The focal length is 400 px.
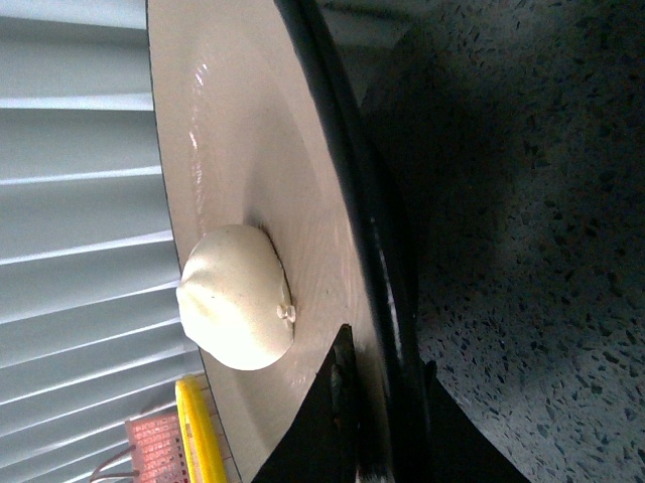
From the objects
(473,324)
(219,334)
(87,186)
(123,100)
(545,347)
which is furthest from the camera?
(87,186)

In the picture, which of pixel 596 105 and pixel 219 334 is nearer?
pixel 596 105

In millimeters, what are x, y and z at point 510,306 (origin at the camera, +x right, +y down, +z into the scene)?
(49, 16, 104)

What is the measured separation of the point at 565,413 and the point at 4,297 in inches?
33.92

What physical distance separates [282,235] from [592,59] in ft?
0.341

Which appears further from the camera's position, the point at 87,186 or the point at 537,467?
the point at 87,186

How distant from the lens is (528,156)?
0.303ft

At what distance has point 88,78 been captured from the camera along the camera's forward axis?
1.675ft

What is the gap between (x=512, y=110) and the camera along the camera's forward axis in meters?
0.094

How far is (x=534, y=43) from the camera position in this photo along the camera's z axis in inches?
3.41

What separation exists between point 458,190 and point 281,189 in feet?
0.200

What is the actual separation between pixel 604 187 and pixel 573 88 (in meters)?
0.021

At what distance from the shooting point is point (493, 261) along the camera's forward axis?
0.350ft

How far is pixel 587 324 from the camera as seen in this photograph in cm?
8.6

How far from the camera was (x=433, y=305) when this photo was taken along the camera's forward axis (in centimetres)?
13.1

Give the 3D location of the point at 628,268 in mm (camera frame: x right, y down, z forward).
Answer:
(58, 4, 76)

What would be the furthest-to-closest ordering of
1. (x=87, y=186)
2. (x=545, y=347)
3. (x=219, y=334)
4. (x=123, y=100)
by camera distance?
(x=87, y=186), (x=123, y=100), (x=219, y=334), (x=545, y=347)

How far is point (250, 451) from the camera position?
0.194 m

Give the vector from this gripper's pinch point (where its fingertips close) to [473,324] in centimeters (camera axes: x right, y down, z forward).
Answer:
(3.6, 0.0, 1.7)

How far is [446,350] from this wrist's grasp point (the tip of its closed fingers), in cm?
4.5

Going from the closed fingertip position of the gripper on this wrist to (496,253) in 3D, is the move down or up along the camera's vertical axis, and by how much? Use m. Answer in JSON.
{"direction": "up", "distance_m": 0.021}

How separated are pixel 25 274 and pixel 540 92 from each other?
2.772 feet

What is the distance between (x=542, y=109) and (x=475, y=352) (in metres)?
0.069

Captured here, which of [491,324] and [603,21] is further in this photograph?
[491,324]

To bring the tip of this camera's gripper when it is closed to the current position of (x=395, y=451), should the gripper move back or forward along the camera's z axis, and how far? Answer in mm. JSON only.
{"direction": "back", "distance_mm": 43}

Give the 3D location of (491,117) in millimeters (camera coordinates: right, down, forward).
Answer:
(42, -32, 100)

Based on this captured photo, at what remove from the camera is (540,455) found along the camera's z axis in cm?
10.3
